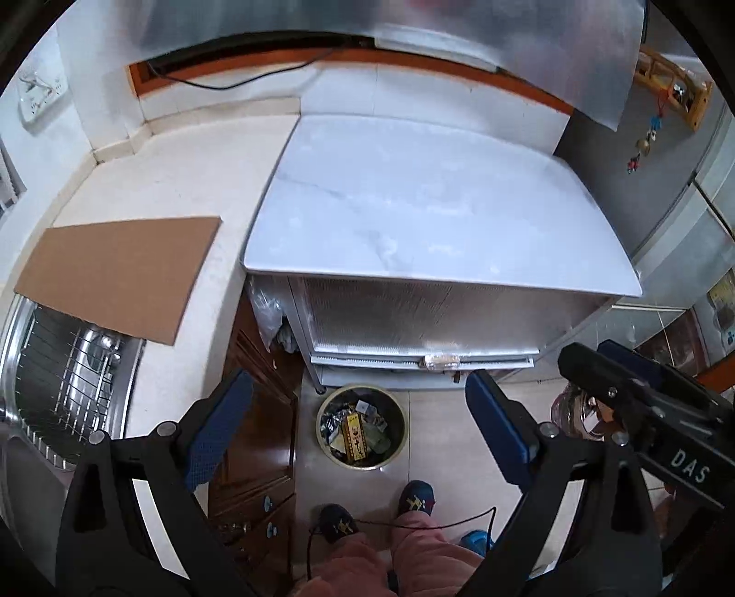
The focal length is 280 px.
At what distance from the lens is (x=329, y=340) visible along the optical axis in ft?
1.823

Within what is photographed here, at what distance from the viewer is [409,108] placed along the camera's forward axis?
47.7 centimetres

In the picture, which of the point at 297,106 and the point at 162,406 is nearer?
the point at 162,406

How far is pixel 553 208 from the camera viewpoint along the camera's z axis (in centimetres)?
40.4

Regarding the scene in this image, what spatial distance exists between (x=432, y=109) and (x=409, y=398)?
0.901m

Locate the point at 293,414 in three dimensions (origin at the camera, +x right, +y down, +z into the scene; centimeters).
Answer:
(-20.4, 37.6, 78.8)

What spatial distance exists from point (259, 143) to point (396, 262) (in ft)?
1.127

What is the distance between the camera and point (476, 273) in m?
0.316

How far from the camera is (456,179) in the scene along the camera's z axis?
40.9cm

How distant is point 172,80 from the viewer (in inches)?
14.89

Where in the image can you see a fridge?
(680, 216)

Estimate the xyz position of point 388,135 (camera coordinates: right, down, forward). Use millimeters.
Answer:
(51, -284, 467)

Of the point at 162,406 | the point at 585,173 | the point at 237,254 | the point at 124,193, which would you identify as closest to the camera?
the point at 162,406

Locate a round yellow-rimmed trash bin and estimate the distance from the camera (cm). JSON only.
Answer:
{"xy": [361, 425], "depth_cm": 81.8}

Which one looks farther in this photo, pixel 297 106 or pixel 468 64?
pixel 297 106

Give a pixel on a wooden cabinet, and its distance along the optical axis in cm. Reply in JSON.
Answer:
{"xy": [262, 436], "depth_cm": 46.6}

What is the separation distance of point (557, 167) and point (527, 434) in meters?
0.662

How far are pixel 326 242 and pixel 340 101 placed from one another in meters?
0.350

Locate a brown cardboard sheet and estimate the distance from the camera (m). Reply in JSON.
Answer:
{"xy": [119, 275], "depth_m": 0.279}

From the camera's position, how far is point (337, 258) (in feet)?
1.032

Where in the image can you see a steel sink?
(68, 371)

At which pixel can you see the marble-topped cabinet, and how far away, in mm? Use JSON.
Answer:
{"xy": [436, 216], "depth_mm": 361}

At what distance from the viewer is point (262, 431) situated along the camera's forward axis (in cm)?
47.0
